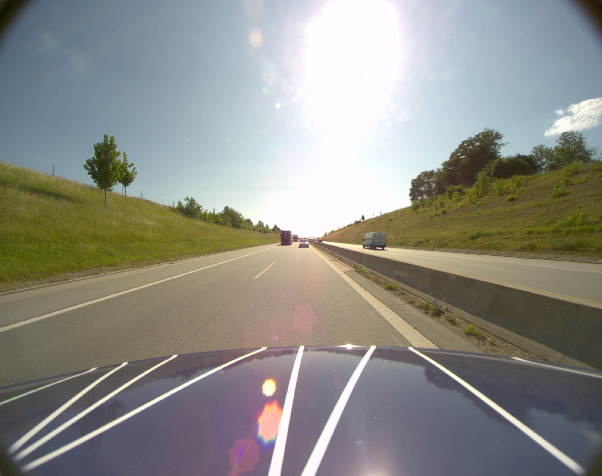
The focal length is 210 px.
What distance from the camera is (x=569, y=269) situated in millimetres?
10290

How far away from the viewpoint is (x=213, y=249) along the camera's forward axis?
2656 centimetres

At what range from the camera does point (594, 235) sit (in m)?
15.1

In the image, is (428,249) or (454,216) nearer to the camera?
(428,249)

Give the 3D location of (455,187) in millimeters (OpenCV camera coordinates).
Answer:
(44378, -15339, 61097)

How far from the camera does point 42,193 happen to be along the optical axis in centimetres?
1740

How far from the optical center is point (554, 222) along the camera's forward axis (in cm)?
1969

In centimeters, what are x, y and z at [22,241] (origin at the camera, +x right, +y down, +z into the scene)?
(-1374, 7, 1040)

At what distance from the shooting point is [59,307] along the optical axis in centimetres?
578

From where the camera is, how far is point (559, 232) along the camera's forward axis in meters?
17.5

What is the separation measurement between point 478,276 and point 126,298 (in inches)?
520

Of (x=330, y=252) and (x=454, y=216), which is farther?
(x=454, y=216)

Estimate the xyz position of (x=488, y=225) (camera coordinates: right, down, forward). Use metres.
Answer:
(23.84, -1.89, 27.11)

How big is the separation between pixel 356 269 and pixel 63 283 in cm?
1293

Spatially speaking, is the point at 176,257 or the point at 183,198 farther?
the point at 183,198

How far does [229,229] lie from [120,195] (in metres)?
22.2

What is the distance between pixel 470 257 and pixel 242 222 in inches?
2470

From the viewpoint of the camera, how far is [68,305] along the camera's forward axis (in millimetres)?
5906

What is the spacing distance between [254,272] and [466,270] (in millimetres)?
10567

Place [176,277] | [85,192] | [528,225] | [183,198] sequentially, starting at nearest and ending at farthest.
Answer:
[176,277], [528,225], [85,192], [183,198]

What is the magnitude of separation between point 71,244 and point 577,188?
47077 mm

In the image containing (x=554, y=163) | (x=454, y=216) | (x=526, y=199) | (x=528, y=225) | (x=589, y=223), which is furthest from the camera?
(x=554, y=163)

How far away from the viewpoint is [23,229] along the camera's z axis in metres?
10.9
